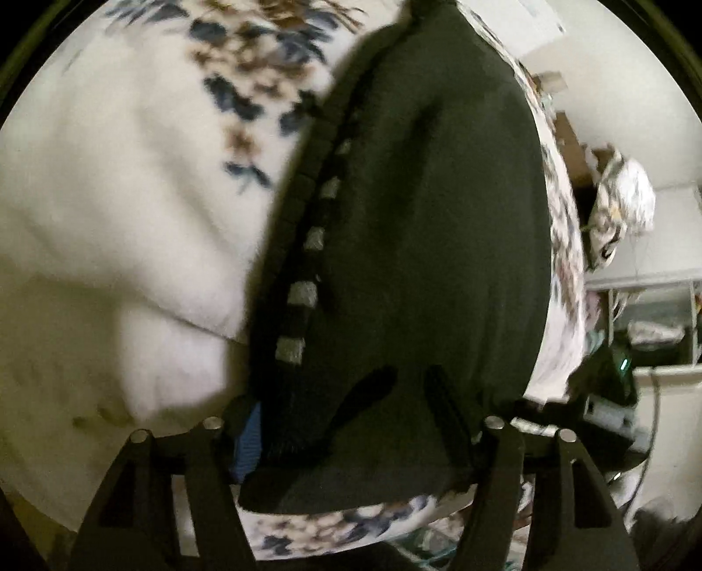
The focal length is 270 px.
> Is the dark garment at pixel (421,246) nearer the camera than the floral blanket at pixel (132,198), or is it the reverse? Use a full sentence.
Between the dark garment at pixel (421,246) and the floral blanket at pixel (132,198), the one that comes first in depth is the floral blanket.
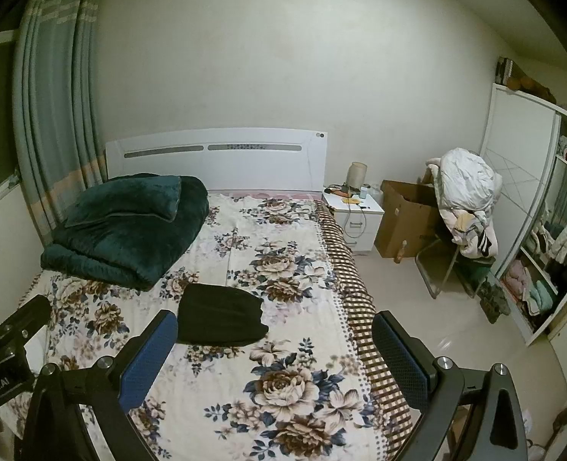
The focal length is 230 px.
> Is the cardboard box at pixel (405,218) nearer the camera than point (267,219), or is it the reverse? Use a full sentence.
Between the cardboard box at pixel (405,218) and point (267,219), the one that comes first in depth is point (267,219).
